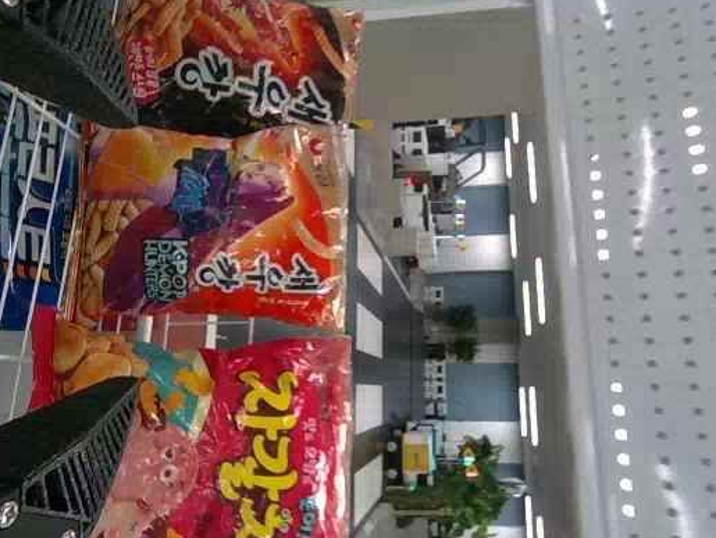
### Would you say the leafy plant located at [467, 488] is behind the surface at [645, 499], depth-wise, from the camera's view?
yes

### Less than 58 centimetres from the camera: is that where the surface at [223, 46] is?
yes

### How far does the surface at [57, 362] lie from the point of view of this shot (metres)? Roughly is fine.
roughly 0.34 metres

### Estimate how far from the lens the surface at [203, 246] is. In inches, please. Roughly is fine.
roughly 16 inches

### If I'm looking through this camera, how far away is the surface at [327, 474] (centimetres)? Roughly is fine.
roughly 38 centimetres

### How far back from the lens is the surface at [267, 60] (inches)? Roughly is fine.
roughly 17 inches

